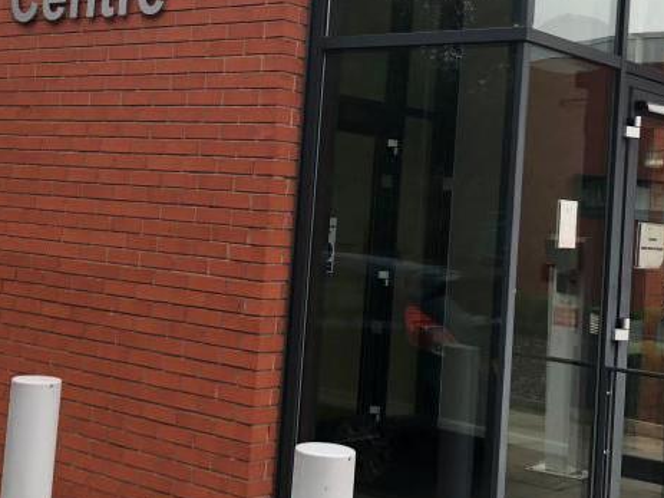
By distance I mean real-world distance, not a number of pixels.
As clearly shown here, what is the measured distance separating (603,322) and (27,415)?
2.70m

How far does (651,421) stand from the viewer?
5676 millimetres

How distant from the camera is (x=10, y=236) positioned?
19.8ft

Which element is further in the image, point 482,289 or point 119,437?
point 119,437

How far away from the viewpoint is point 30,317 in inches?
232

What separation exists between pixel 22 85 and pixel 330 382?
2.50 m

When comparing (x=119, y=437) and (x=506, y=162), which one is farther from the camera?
(x=119, y=437)

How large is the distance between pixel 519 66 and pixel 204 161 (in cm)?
154

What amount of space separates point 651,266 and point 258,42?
7.57ft

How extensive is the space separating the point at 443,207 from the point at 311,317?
79 centimetres

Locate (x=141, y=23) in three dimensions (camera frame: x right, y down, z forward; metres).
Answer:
(-0.94, -1.11, 5.48)

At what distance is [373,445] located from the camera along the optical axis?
4907 mm

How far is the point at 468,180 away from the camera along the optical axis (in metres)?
4.65

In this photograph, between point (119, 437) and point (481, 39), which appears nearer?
point (481, 39)

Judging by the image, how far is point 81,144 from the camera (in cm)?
573

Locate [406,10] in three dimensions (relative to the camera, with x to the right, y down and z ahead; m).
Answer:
(0.33, -1.04, 4.81)

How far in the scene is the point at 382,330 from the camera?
488 centimetres

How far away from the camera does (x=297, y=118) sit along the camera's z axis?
5.00 meters

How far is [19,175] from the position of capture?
6.03m

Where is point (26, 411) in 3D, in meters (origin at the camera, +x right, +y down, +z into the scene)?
(-1.09, 0.57, 3.99)

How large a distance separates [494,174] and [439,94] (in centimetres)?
43
